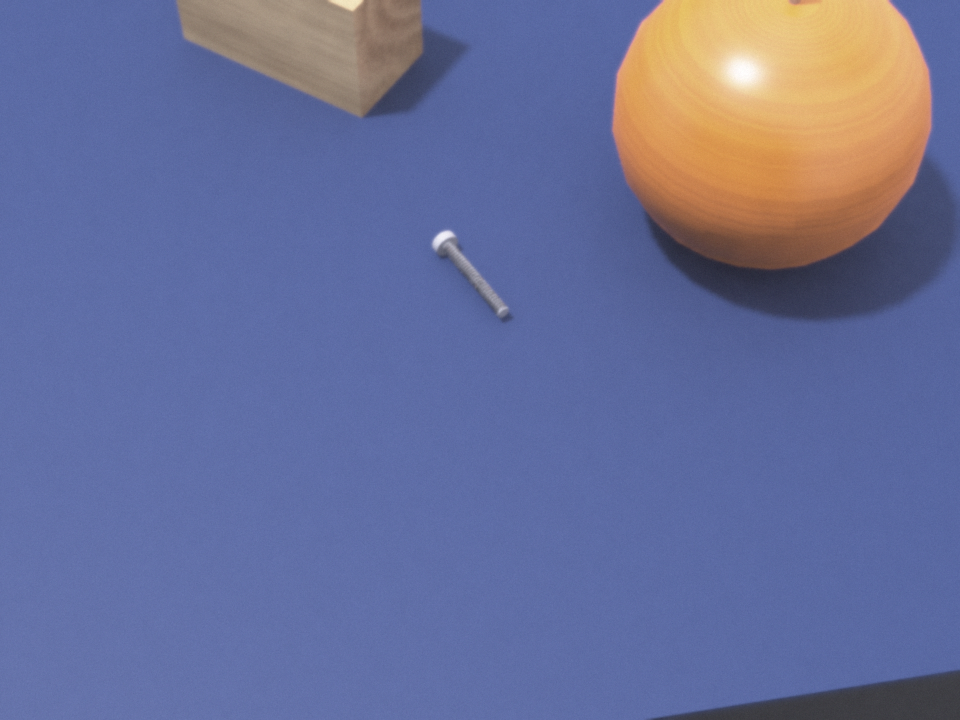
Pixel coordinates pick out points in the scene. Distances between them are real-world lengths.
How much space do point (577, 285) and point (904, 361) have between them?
73mm

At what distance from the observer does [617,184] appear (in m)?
0.35

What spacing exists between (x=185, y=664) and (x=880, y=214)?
0.17 meters

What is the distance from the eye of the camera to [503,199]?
34.4 cm

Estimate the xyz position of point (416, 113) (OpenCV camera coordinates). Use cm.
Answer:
(-1.6, -6.1, 36.1)

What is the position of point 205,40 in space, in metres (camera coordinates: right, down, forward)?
(-0.070, -0.082, 0.372)

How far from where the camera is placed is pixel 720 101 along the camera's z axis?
28.7cm

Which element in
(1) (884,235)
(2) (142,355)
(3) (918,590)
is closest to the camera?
(3) (918,590)

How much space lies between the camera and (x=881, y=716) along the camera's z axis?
3.777 ft

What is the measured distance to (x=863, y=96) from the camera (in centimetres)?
28.6

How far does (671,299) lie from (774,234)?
0.04m

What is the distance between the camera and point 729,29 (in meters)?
0.29

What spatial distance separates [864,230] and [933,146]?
63mm

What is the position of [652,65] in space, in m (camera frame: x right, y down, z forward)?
(0.035, -0.061, 0.299)

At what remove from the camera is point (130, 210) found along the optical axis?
0.34m

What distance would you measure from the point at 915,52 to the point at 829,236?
0.04m

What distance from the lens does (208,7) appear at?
361 millimetres

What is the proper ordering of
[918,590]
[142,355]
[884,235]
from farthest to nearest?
[884,235] > [142,355] > [918,590]

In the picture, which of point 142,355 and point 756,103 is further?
point 142,355

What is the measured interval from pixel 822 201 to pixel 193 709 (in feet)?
0.52

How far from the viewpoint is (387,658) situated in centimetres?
27.5

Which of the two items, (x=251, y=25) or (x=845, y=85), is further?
(x=251, y=25)
